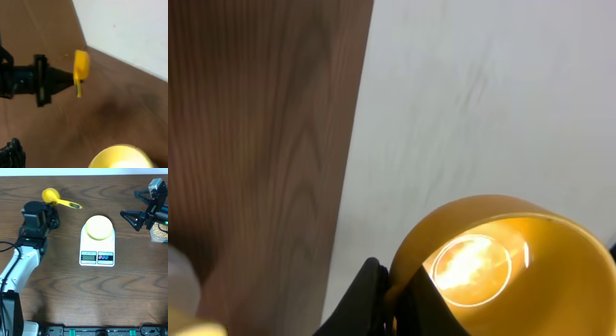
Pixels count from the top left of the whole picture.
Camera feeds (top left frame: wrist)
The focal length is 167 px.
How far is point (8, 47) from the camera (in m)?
0.819
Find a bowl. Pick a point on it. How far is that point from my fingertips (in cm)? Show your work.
Where the fingertips would meet: pixel (100, 152), depth ≈ 9.5 cm
Bowl: pixel (120, 164), depth ≈ 34.4 cm
Ahead = object depth − fingertip depth = 34.4 − 9.5 = 24.9 cm
Right of the fingertips ≈ 4.1 cm
Down from the fingertips ≈ 11.6 cm
Total distance = √(ahead² + right² + down²) = √(24.9² + 4.1² + 11.6²) = 27.8 cm
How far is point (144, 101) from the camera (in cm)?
53.6
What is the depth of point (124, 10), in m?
0.577
